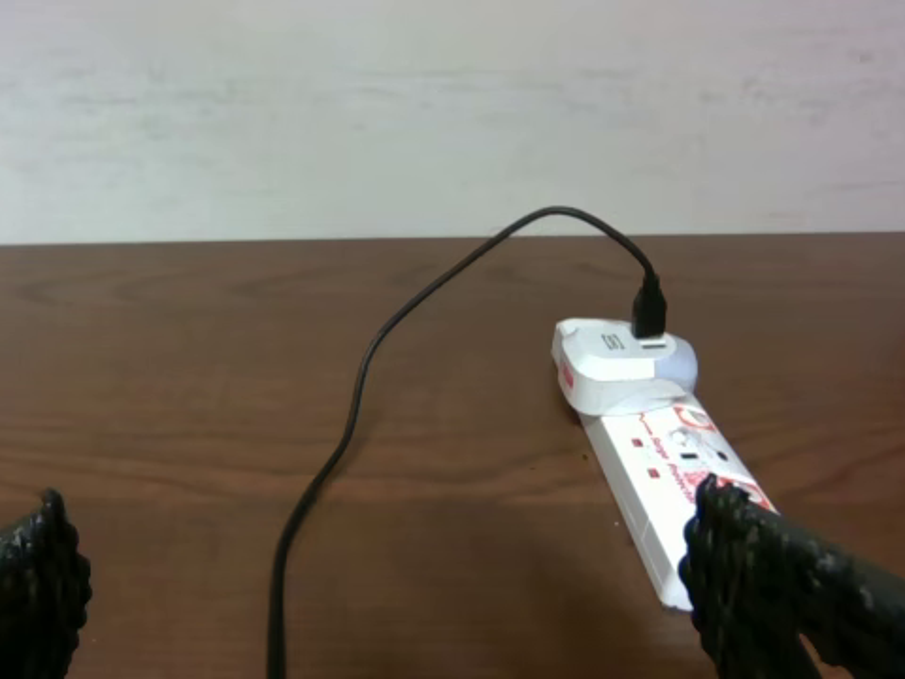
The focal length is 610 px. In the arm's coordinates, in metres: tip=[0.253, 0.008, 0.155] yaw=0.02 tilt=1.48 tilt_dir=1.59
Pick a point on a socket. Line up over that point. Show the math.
Socket: pixel (660, 453)
Where the gripper would land: below the image
Error right in the image: about 0.137 m
Error up in the image: about 0.169 m
Image right, in the arm's axes = (cos(yaw), sin(yaw)) = (cos(0.02), sin(0.02)) = (1.000, 0.020)
Image up, in the arm's axes = (-sin(yaw), cos(yaw)) = (-0.020, 1.000)
Move = error right * image right + error up * image up = 0.137 * (1.000, 0.020) + 0.169 * (-0.020, 1.000) = (0.134, 0.172) m
Goal = tip + move = (0.253, 0.008) + (0.134, 0.172) = (0.387, 0.180) m
Length of the move = sqrt(0.134^2 + 0.172^2) = 0.218 m
Already lined up (within 0.02 m)? 0.218 >= 0.02, so no
